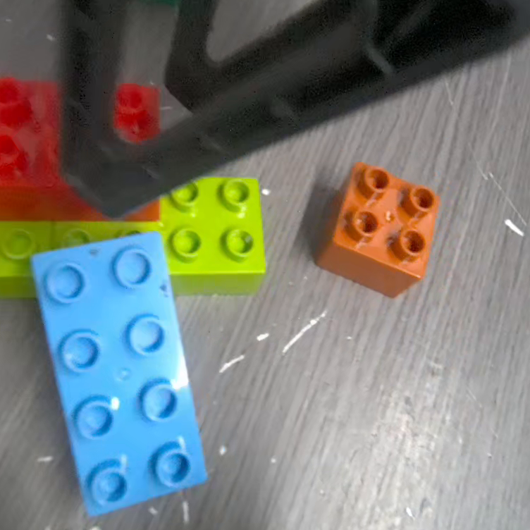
farthest of the orange-brown square brick at (377, 248) and the blue brick at (104, 286):
the orange-brown square brick
the blue brick at (104, 286) len:
2.4 inches
est. distance the blue brick at (104, 286) to the orange-brown square brick at (377, 248):
3.5 inches
the blue brick at (104, 286) physical width:
1.2 inches
estimated width of the orange-brown square brick at (377, 248):
1.3 inches
